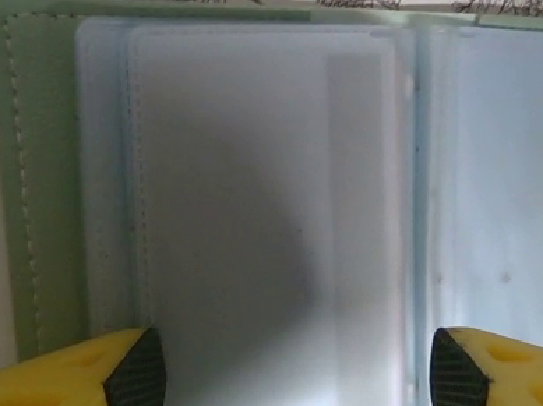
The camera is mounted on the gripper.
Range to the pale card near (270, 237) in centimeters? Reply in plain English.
Depth: 10.6 cm.
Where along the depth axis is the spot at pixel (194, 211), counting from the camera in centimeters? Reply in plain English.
It's 10.0 cm away.
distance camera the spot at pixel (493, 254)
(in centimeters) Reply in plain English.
Roughly 13.5 cm from the viewpoint.
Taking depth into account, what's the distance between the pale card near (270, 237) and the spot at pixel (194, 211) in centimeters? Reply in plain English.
Around 1.6 cm, point to point.
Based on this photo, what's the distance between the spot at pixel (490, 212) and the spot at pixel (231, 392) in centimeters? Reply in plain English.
Roughly 7.4 cm.
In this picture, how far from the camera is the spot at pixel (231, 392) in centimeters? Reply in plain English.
It's roughly 10.9 cm from the lens.
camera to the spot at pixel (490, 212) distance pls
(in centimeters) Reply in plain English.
Its depth is about 13.2 cm.
